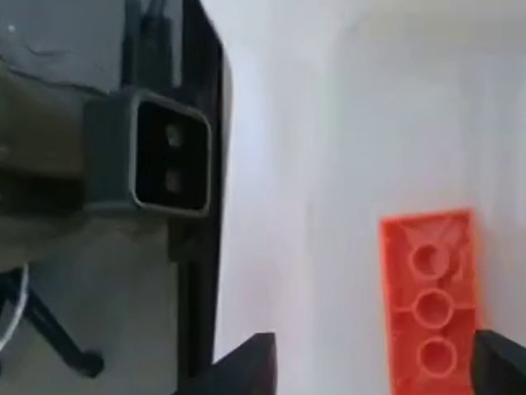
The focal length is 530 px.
To line the gripper up with the orange block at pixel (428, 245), it should move 0.021 m right and 0.003 m up.
